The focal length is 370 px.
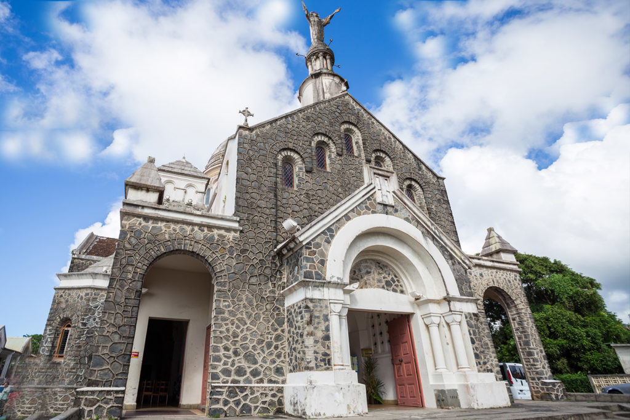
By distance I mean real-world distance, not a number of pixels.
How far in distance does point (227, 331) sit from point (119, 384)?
8.30ft

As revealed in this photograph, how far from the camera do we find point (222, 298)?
9.61m

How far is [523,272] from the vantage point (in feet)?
89.7

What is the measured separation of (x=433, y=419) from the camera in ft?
21.8

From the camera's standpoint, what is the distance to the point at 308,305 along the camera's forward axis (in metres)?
8.69

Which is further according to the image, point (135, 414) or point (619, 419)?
point (135, 414)

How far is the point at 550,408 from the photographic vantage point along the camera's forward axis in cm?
908

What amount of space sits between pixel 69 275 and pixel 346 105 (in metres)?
13.4

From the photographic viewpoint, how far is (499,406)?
9.47m

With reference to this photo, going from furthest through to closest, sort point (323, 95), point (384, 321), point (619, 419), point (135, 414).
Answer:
point (323, 95) → point (384, 321) → point (135, 414) → point (619, 419)

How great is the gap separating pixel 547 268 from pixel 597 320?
18.4 ft

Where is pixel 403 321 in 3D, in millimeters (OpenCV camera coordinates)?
(2681, 3376, 11203)

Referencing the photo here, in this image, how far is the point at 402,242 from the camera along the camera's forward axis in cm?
1135

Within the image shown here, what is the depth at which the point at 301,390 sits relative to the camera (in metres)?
8.02

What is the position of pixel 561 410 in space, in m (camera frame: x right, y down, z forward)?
(5.49, 4.47, 8.28)

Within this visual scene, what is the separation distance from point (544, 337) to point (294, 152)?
734 inches

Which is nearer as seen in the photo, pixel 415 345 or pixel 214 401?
pixel 214 401

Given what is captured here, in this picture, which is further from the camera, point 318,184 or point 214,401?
point 318,184

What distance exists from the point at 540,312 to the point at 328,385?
20.3 metres

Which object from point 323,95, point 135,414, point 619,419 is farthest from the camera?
point 323,95

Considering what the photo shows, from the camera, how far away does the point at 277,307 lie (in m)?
10.1

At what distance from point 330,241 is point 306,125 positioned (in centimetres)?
569

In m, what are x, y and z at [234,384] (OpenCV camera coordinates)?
(-1.91, 4.16, 8.84)
